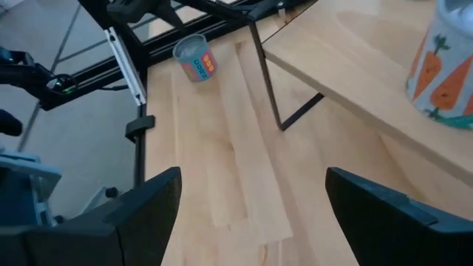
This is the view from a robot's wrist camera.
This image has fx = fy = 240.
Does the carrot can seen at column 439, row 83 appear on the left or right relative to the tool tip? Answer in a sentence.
Measured against the claw, the carrot can seen at column 439, row 83 lies right.
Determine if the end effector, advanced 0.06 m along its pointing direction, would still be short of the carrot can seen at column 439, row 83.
Nope.
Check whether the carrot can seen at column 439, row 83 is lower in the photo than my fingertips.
Nope.
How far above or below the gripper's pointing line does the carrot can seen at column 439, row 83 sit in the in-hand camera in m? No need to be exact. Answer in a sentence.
From the hand camera's perspective, the carrot can seen at column 439, row 83 is offset from the gripper centerline by 0.04 m up.
